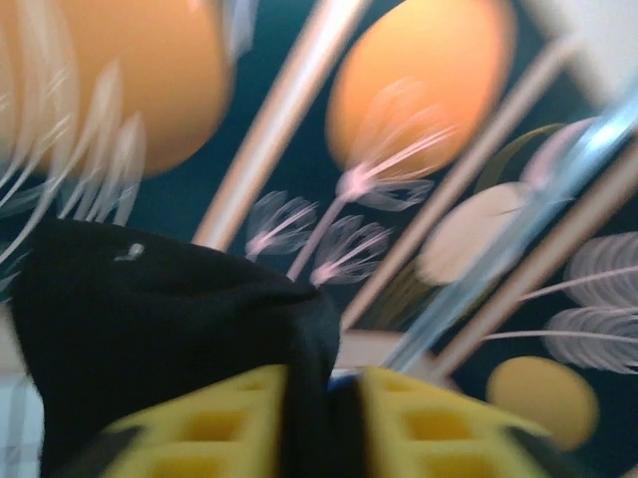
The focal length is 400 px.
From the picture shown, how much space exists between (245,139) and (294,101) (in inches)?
2.73

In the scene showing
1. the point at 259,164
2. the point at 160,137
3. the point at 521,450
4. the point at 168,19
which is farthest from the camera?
the point at 259,164

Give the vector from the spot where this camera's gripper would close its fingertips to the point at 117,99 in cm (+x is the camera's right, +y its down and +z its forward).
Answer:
(-18.4, -16.5, 26.4)

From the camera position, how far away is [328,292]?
2.258 feet

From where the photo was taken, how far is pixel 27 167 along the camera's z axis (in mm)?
360

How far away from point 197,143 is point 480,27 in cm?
37.6

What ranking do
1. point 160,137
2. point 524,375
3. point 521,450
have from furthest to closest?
1. point 524,375
2. point 160,137
3. point 521,450

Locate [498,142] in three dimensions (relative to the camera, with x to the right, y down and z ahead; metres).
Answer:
(0.298, -0.162, 0.644)

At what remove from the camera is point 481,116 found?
23.06 inches

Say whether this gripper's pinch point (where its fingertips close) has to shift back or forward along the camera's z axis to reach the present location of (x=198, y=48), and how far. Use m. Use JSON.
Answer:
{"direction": "forward", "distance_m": 0.268}

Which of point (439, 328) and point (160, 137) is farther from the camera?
point (439, 328)

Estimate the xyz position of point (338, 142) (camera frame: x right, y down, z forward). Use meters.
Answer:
(0.027, -0.125, 0.499)

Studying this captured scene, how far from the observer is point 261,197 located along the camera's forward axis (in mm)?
500

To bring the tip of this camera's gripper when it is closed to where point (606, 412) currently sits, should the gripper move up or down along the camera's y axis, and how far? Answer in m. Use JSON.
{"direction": "down", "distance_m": 0.262}

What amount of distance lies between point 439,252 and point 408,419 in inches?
29.09

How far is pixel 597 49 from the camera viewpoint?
60.8 centimetres

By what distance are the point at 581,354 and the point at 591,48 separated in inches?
20.53

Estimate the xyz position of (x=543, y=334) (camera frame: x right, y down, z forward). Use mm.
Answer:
(446, 183, 770)

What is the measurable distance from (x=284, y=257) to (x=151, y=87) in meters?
0.297

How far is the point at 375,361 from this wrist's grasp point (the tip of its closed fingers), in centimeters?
90.5

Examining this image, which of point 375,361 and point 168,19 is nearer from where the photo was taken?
point 168,19

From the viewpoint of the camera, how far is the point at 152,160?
0.408 metres

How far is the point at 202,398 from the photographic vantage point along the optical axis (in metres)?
0.074

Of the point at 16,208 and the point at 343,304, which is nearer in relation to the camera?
the point at 16,208

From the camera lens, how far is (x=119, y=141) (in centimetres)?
38.2

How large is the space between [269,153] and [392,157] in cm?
18.7

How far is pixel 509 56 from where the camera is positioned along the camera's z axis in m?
0.538
